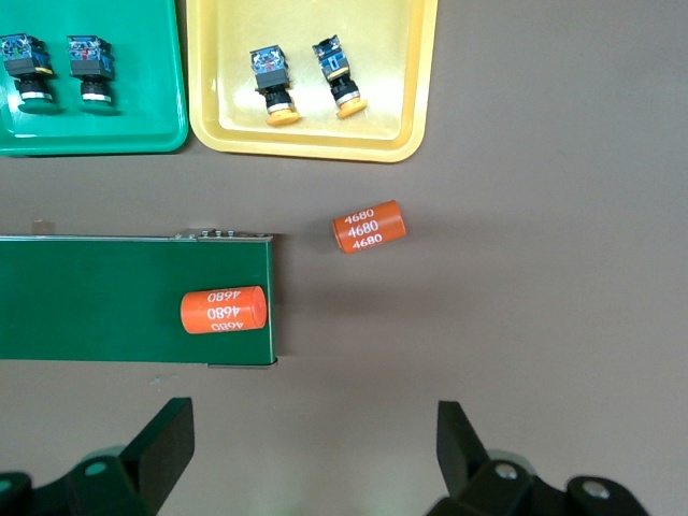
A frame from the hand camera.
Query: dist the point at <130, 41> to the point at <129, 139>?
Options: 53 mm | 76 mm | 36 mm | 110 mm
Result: 110 mm
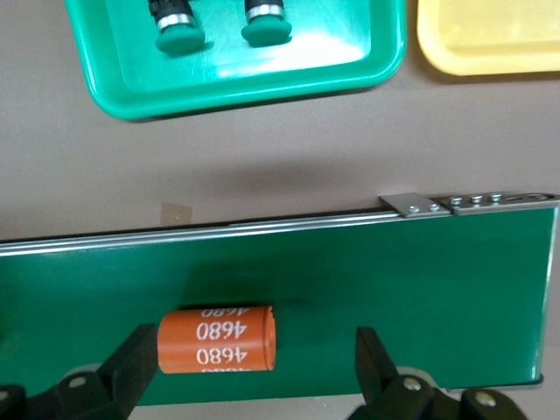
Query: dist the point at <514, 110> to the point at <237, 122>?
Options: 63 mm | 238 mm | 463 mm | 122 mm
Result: 238 mm
